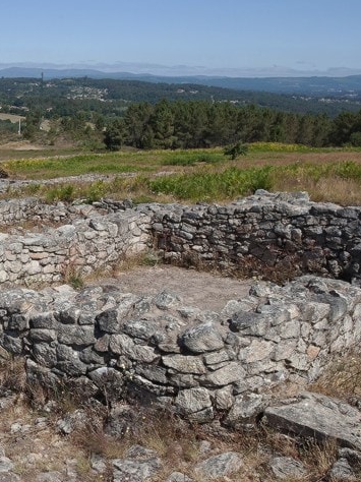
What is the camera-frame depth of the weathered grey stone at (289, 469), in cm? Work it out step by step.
Edges: (269, 469), (306, 469)
Actual span across the line of sight ~ 31.5 cm
Apparent span = 306 - 269 = 37 px
Focal length ~ 550 px
Depth = focal length * actual span / apparent span = 550 * 31.5 / 37 = 468.2 cm
